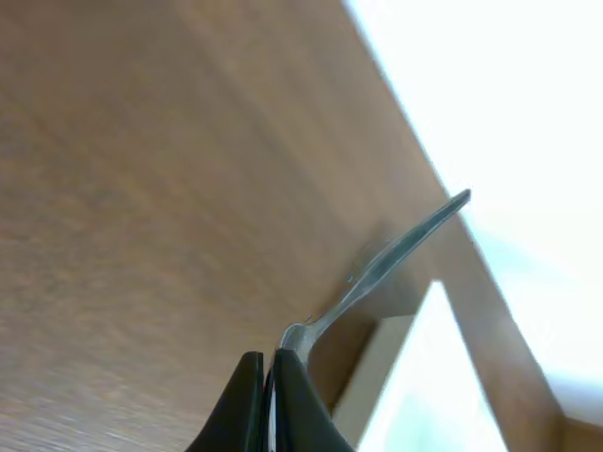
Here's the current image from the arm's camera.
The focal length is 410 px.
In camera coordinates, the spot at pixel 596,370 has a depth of 0.739 m.
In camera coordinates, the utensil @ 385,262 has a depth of 0.365 m.
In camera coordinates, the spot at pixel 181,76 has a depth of 0.212 m.
